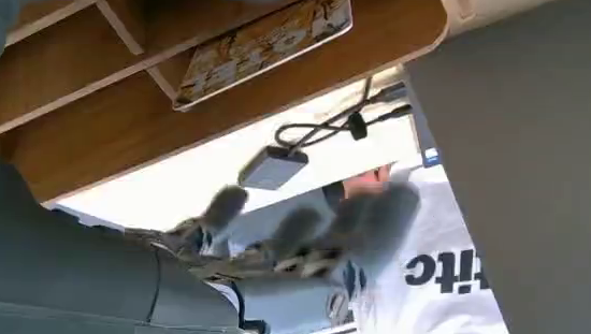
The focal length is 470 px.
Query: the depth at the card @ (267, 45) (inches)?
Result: Around 5.4 in
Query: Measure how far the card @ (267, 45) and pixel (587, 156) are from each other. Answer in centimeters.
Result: Around 21.8 cm
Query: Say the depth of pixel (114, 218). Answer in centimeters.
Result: Around 56.5 cm
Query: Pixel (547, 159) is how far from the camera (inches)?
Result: Around 10.6 in
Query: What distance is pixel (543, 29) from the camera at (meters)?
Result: Around 0.336 m
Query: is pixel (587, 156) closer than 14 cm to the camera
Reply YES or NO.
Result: NO
